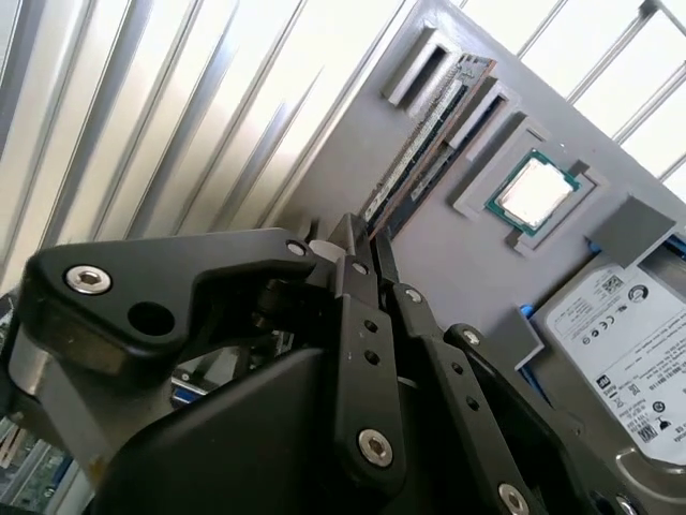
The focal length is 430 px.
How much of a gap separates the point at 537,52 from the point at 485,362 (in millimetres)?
175

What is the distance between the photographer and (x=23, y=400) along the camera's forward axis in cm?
7.1

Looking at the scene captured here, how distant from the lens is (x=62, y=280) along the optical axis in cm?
6.4

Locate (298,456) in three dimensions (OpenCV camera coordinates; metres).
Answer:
(-0.007, 0.030, 0.064)

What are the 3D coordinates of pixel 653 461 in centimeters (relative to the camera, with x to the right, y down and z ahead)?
(13.5, 8.9, 18.3)

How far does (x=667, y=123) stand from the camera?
0.757 feet

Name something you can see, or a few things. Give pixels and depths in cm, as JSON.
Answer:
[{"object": "hard drive", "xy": [632, 355], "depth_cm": 21.0}]

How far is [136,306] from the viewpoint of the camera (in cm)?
6.7

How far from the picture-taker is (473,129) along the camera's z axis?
0.200 meters

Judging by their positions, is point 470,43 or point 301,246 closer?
point 301,246

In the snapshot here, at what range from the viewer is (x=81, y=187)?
23.5 centimetres

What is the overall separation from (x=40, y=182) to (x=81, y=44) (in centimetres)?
8.1

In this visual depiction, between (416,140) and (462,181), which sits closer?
(416,140)

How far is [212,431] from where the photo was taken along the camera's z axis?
6.1 centimetres

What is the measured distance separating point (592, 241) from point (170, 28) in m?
0.258

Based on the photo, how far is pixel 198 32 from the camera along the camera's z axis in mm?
201

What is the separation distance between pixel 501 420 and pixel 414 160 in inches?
3.31
